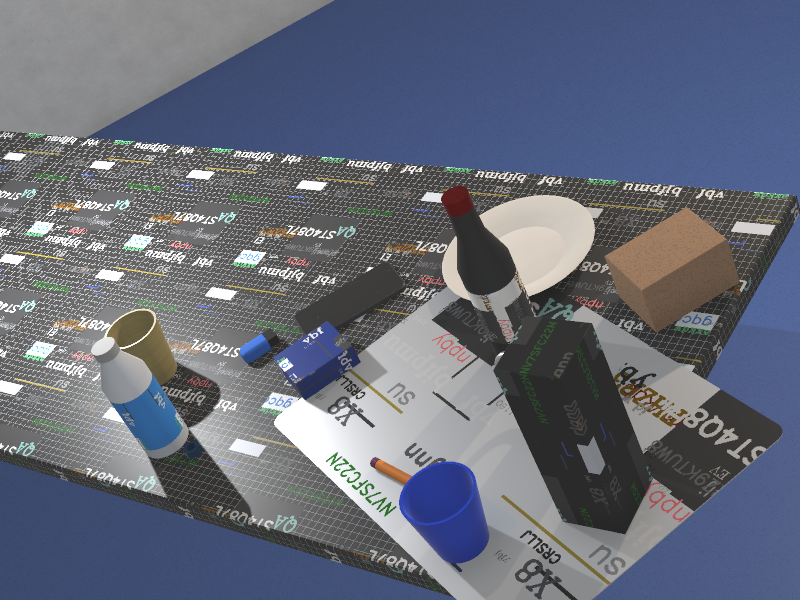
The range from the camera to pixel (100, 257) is 217 centimeters.
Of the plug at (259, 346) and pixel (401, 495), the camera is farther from the plug at (259, 346).
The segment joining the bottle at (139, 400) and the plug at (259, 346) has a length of 19 centimeters.
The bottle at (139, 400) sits 172 centimeters from the camera.
